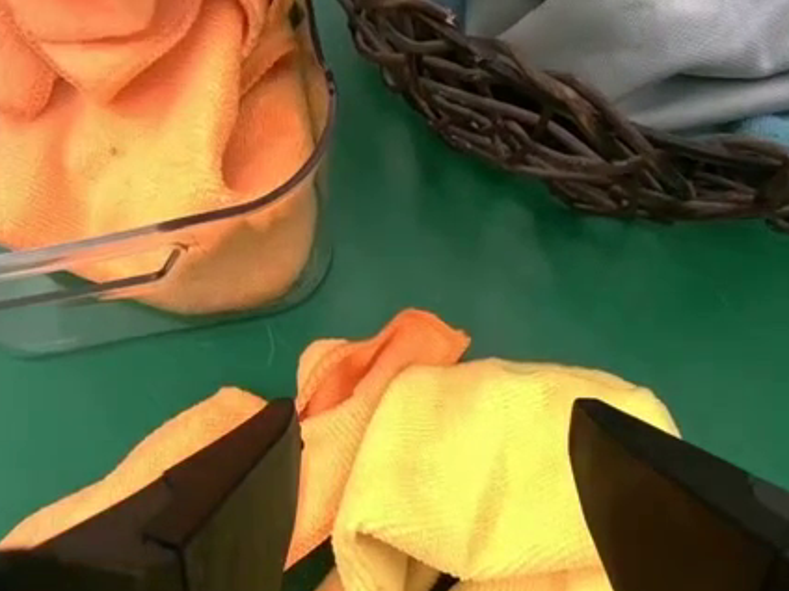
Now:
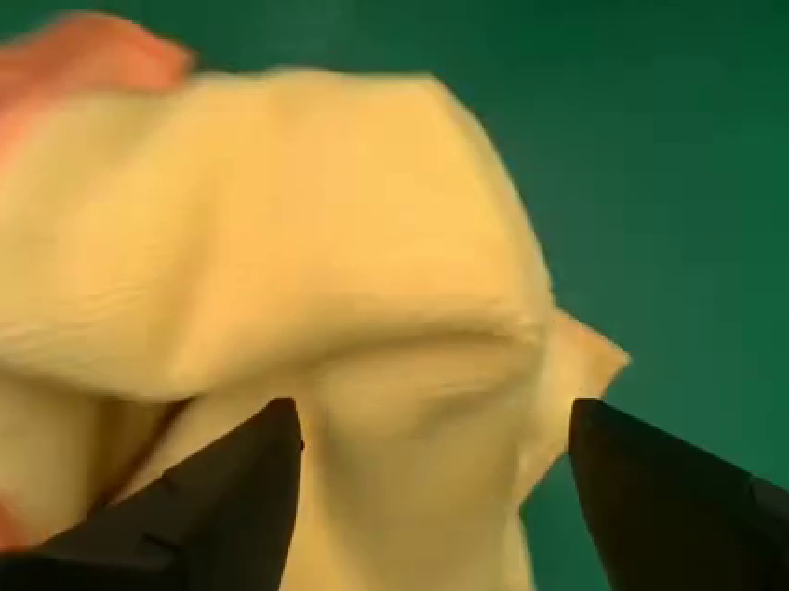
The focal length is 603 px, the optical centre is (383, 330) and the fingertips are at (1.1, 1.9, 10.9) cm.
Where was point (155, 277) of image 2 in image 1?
[471, 502]
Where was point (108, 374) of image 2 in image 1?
[442, 560]
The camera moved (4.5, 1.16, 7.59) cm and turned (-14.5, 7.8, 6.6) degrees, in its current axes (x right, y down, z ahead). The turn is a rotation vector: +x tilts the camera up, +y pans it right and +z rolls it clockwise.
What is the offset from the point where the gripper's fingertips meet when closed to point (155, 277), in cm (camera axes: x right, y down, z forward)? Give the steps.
In image 1: (471, 502)
Lens distortion: small
Without the rotation = (471, 502) rotated by (14.5, -7.8, -6.6) degrees = (396, 338)
Shift in x = 396 - 155 = 241 px
Pixels from centre = 396 - 383 = 13 px
Depth = (focal length * move right - pixels from centre * move ahead) / shift = (603 * 4.5 - 13 * 7.59) / 241 = (2713.5 - 98.67) / 241 = 2614.83 / 241 = 10.8 cm
Right of the camera = (x - centre x) * depth / focal length = (155 - 383) * 10.8 / 603 = -4.1 cm
Down from the camera = (y - centre y) * depth / focal length = (277 - 330) * 10.8 / 603 = -0.9 cm
Offset = (right, down, depth) - fingertips = (-4.1, -0.9, 10.8) - (1.1, 1.9, 10.9) = (-5.2, -2.8, -0.1) cm
Between the fingers? no
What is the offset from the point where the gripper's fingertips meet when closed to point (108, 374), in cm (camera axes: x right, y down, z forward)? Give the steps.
In image 1: (442, 560)
Lens distortion: small
Without the rotation = (442, 560) rotated by (14.5, -7.8, -6.6) degrees = (374, 394)
Shift in x = 374 - 108 = 266 px
Pixels from centre = 374 - 383 = -9 px
Depth = (focal length * move right - pixels from centre * move ahead) / shift = (603 * 4.5 - (-9) * 7.59) / 266 = (2713.5 - (-68.31)) / 266 = 2781.81 / 266 = 10.5 cm
Right of the camera = (x - centre x) * depth / focal length = (108 - 383) * 10.5 / 603 = -4.8 cm
Down from the camera = (y - centre y) * depth / focal length = (374 - 330) * 10.5 / 603 = 0.8 cm
Offset = (right, down, depth) - fingertips = (-4.8, 0.8, 10.5) - (1.1, 1.9, 10.9) = (-5.9, -1.1, -0.4) cm
Between the fingers? no
